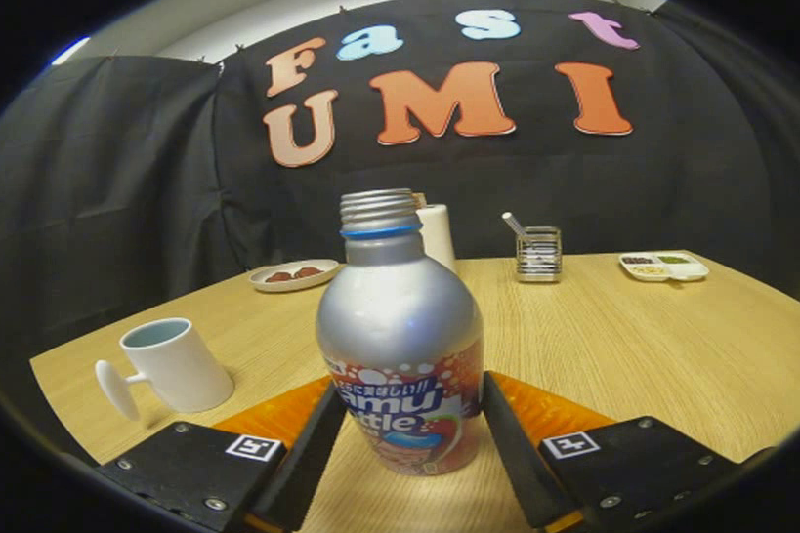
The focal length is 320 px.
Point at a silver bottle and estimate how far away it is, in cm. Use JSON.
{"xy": [400, 335], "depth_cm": 10.2}
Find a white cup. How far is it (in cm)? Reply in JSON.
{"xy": [176, 364], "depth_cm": 19.9}
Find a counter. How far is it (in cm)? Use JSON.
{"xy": [651, 345], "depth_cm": 23.0}
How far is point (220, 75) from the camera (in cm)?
92.2
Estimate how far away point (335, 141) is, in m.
0.88
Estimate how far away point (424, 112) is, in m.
0.77
